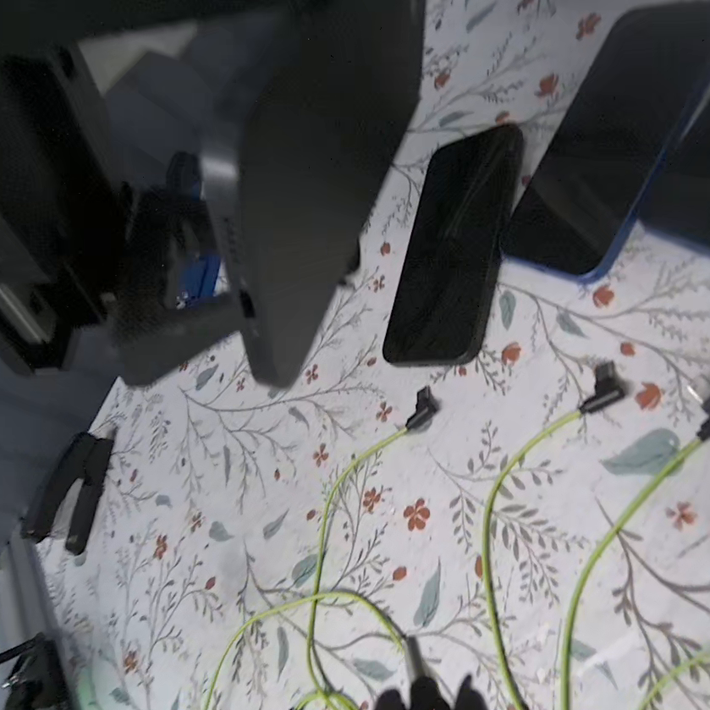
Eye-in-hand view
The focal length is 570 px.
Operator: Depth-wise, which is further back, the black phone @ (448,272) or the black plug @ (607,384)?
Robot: The black phone is further.
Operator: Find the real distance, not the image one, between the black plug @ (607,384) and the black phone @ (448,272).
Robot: About 124 mm, straight-line.
